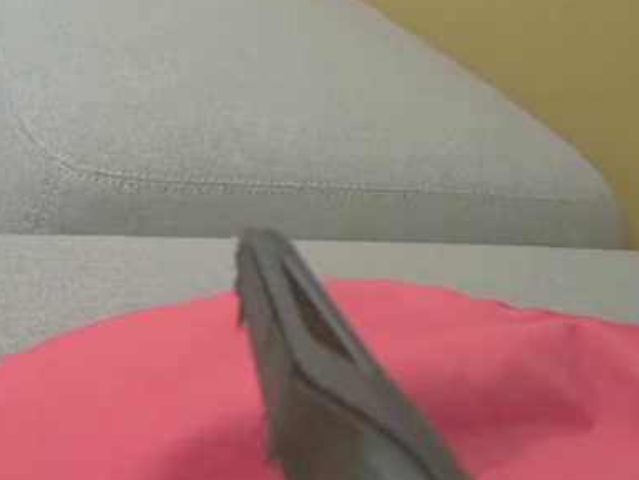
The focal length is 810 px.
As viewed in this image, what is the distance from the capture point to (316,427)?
8.5 centimetres

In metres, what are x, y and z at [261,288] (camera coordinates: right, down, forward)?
(-0.007, 0.006, 0.098)

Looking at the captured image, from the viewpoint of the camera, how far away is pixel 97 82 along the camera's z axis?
0.623 m

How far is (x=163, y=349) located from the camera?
251 mm

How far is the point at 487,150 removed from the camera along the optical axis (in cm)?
74.5

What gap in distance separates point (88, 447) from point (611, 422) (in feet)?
0.705

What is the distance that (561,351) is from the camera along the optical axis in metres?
0.342

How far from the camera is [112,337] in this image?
0.254m

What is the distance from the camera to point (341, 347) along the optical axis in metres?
0.090

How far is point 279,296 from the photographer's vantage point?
0.309 ft

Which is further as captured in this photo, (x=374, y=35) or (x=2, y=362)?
(x=374, y=35)

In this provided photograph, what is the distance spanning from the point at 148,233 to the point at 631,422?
0.320 m

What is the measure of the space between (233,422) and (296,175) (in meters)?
0.419

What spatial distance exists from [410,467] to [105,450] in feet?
0.454

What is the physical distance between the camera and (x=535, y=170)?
2.482 feet

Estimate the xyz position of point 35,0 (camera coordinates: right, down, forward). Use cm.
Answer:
(-27.3, -23.8, 75.6)

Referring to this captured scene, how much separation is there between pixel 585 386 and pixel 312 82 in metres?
0.434

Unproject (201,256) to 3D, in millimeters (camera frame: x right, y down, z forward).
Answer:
(-61, 9, 430)

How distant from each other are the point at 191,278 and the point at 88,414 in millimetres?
187
